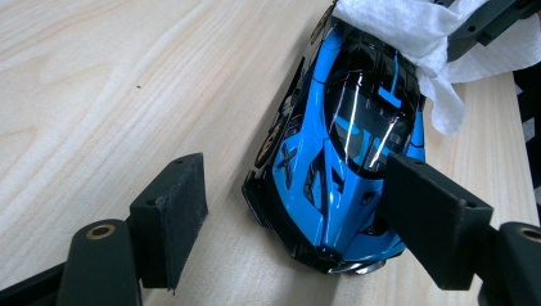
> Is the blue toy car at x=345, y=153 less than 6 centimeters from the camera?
No.
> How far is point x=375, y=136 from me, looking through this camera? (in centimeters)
9.4 centimeters.
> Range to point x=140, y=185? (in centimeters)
10.4 centimeters.
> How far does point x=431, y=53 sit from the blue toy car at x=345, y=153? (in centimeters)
6.6 centimeters.
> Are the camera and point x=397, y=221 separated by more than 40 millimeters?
Yes.
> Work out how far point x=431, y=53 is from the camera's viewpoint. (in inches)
4.6 inches.
